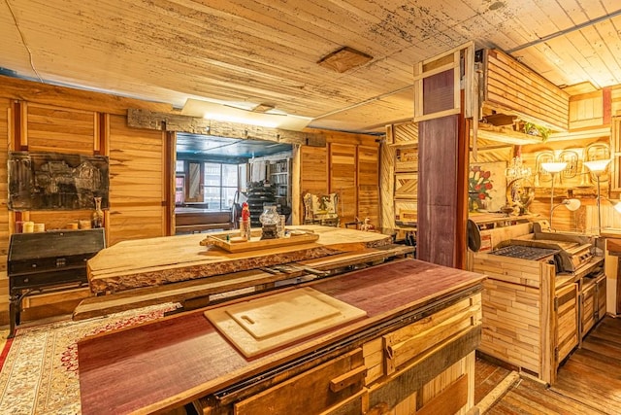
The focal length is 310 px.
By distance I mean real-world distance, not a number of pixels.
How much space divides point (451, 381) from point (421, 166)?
1.81 m

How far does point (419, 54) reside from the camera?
3.13m

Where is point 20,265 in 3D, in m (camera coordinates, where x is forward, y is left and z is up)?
(3.49, 3.26, -0.66)

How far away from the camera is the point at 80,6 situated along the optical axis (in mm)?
2365

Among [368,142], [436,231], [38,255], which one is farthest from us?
[368,142]

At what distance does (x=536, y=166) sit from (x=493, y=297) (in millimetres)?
2772

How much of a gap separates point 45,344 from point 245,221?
3.17m

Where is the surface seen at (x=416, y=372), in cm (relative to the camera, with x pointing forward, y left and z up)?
(159, -55, -85)

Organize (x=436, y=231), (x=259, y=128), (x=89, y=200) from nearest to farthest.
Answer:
1. (x=436, y=231)
2. (x=89, y=200)
3. (x=259, y=128)

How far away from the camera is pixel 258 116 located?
5453 millimetres

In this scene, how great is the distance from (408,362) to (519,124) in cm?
369

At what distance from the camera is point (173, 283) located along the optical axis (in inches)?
59.7

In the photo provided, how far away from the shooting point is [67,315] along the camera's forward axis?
4.28m

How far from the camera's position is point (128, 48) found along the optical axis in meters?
3.05

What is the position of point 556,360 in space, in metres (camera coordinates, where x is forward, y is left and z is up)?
(2.75, -2.18, -1.35)

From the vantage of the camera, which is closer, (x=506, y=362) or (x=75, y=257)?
(x=506, y=362)

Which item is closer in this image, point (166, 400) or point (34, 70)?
point (166, 400)

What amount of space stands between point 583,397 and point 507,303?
2.79 ft

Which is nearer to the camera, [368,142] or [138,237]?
[138,237]

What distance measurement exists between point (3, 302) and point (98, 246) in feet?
4.25

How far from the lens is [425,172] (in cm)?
292

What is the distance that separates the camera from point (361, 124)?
6.66m

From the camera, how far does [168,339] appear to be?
1.21 m
